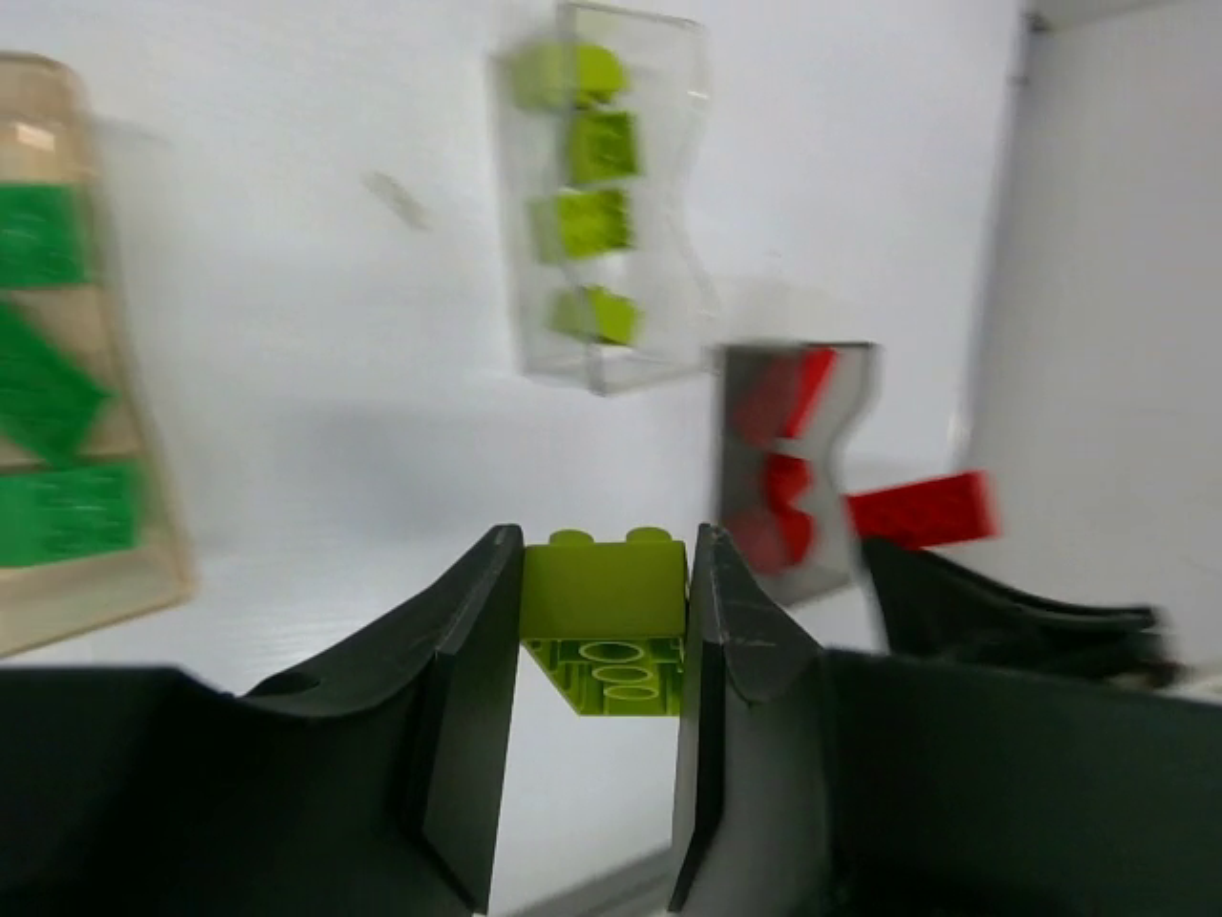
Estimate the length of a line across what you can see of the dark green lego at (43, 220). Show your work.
Physical size ≈ 3.1 cm
Opposite edges: (43, 184), (43, 285)
Apparent size = 285 - 184 = 101 px
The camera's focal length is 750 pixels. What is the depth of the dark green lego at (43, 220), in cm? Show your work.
Distance from the camera = focal length · physical size / apparent size = 750 · 3.1 / 101 = 23.0 cm
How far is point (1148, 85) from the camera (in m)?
0.641
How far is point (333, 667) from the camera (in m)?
0.079
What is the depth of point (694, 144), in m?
0.432
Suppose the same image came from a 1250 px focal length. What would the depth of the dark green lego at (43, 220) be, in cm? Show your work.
Distance from the camera = focal length · physical size / apparent size = 1250 · 3.1 / 101 = 38.4 cm
